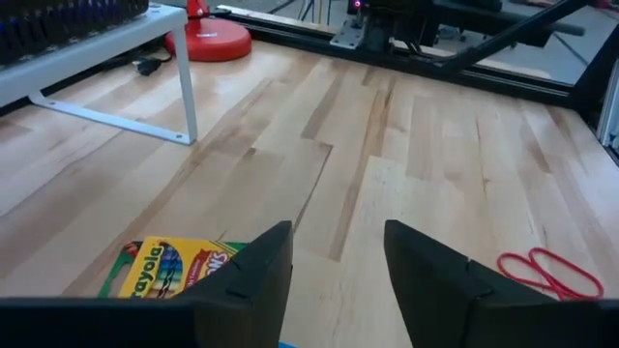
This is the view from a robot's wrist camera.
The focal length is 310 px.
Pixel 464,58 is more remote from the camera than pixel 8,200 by 278 millimetres.
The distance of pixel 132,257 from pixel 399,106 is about 396 millimetres.
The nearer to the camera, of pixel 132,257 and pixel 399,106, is pixel 132,257.
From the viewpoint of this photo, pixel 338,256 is 260 millimetres away.
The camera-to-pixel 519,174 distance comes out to 376 millimetres.
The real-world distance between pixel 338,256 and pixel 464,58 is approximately 464 millimetres.
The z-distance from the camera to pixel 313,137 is 388 millimetres.
